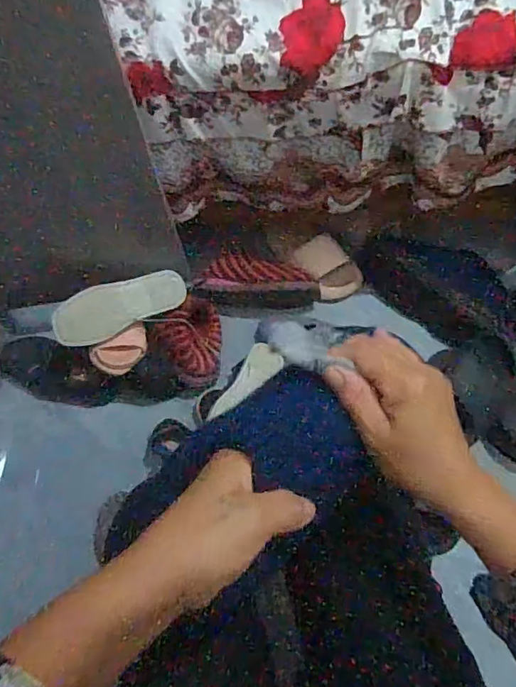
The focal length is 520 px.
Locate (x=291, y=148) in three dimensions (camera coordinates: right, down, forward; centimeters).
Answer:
(4.8, -28.4, 75.4)

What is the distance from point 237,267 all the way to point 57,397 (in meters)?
0.38

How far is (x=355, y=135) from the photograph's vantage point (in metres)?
0.72

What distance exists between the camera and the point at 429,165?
75.1cm

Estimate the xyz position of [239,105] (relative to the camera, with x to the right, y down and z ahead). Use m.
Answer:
(-0.024, -0.316, 0.686)

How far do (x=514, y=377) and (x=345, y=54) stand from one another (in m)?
0.58

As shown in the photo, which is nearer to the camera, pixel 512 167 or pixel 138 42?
pixel 138 42

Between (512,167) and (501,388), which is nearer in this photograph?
(512,167)

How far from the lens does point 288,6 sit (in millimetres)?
641

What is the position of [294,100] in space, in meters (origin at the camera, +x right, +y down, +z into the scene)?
(0.048, -0.317, 0.674)

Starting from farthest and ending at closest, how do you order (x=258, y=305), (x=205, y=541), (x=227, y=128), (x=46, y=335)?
1. (x=258, y=305)
2. (x=46, y=335)
3. (x=227, y=128)
4. (x=205, y=541)

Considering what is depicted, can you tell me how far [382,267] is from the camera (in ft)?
3.10

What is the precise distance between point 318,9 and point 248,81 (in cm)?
11.8

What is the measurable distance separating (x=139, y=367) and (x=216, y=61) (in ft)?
1.67

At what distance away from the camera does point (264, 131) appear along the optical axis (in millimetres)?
719

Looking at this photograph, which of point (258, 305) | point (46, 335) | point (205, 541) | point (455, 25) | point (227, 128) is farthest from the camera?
point (258, 305)

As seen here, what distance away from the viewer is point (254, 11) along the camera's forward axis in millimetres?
646

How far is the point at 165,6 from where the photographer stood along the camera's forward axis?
0.65 metres

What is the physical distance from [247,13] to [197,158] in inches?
7.67

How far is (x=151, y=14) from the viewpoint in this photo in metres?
0.65

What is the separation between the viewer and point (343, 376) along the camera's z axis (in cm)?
34.1

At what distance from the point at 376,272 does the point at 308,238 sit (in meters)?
0.14

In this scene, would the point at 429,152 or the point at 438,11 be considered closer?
the point at 438,11
